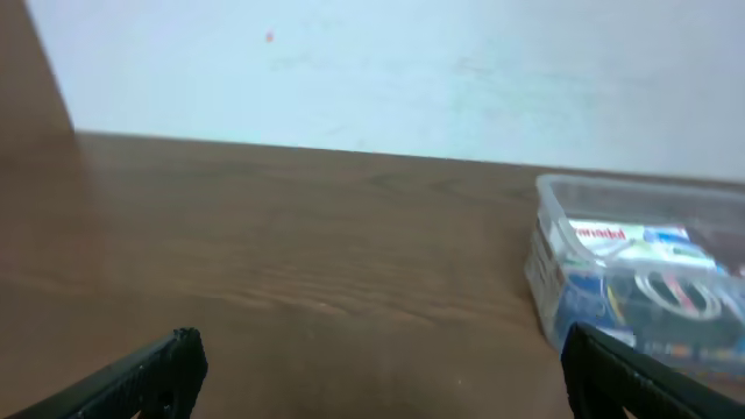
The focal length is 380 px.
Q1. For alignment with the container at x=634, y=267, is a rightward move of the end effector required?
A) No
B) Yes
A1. B) Yes

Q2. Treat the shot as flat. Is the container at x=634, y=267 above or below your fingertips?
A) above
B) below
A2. A) above

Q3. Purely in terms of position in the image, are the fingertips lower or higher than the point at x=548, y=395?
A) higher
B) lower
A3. A) higher

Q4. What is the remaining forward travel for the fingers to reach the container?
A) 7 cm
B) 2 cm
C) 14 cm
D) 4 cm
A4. C) 14 cm

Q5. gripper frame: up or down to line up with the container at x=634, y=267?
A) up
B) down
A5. B) down

